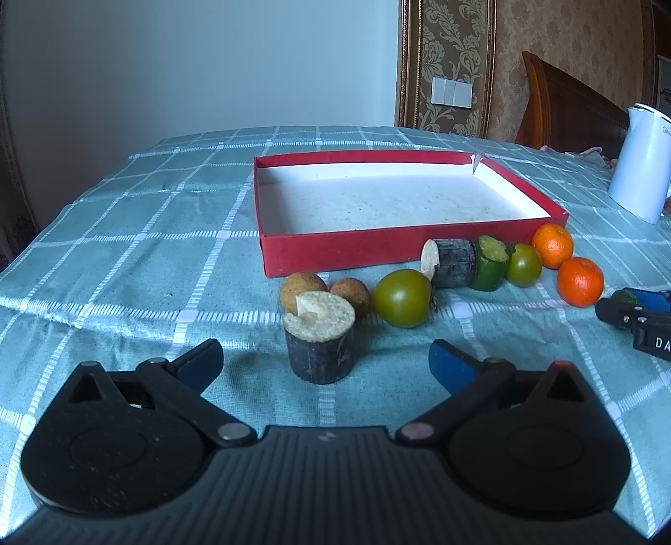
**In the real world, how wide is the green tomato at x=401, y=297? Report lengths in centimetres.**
3.4cm

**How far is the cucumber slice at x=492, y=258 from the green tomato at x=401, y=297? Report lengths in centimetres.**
8.6cm

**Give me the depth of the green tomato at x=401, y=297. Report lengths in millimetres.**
169mm

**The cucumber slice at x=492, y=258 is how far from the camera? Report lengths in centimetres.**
20.0cm

